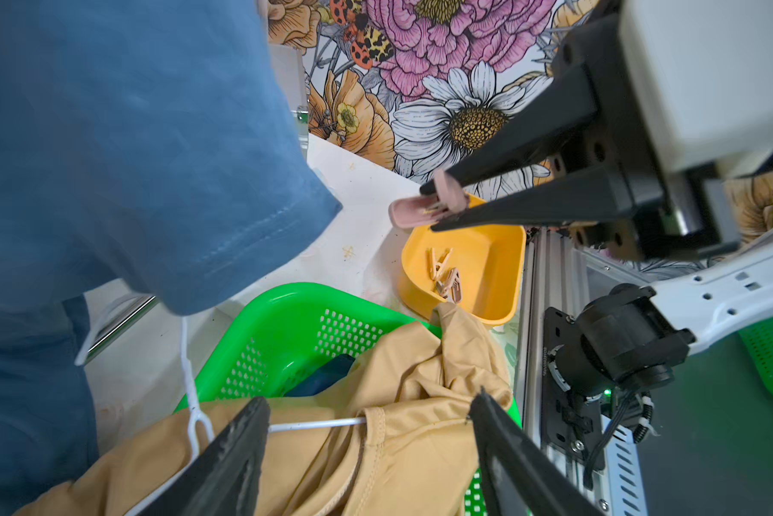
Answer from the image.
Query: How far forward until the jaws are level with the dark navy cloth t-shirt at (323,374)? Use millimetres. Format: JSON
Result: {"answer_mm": 147}
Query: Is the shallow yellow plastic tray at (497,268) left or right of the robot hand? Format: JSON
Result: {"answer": "right"}
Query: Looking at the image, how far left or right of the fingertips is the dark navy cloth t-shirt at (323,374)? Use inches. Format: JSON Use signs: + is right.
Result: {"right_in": -2.0}
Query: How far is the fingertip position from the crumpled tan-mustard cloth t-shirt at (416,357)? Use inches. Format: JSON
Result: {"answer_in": 6.6}
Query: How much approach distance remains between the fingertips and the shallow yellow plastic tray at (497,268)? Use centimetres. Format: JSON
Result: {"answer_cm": 35.8}
